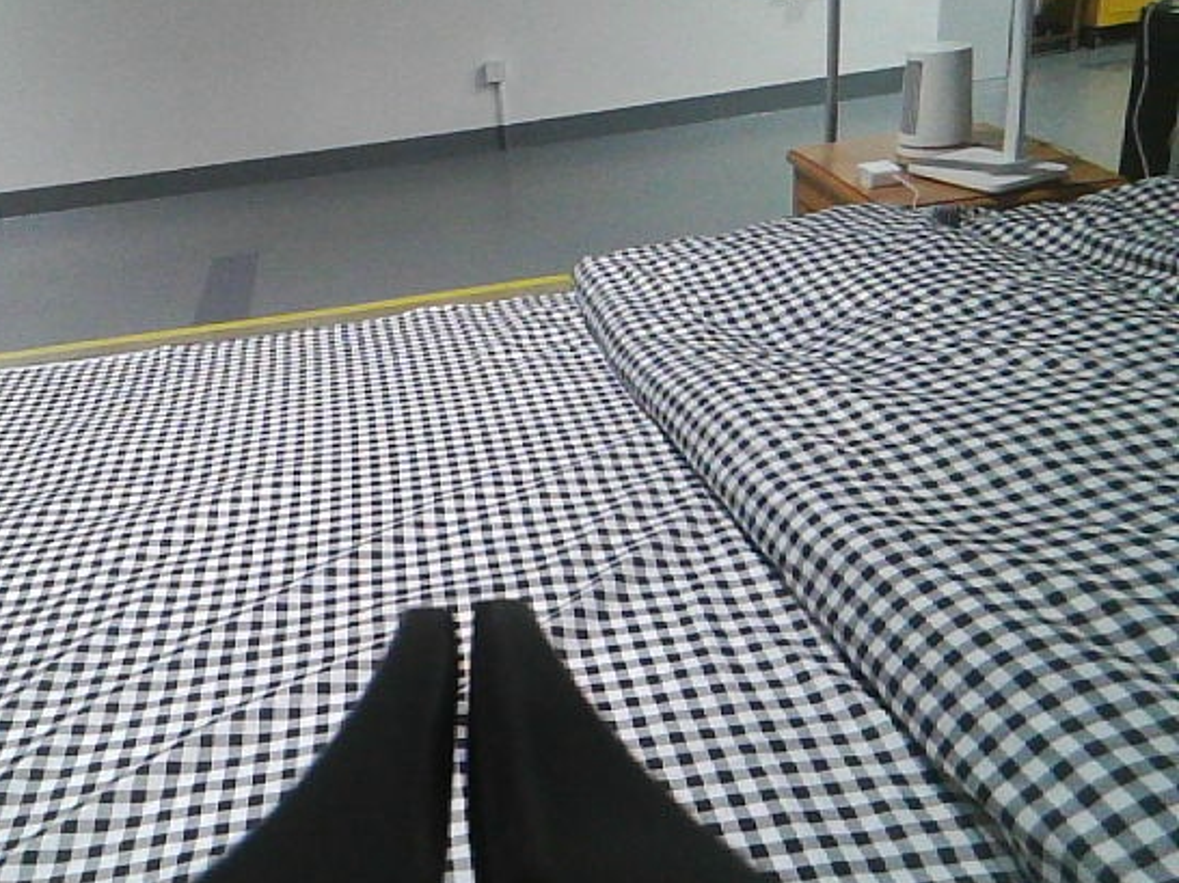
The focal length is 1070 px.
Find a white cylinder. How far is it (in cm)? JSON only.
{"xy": [936, 98], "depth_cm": 191.6}
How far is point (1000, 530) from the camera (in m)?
0.77
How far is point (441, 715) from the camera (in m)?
0.09
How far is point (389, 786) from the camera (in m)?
0.08
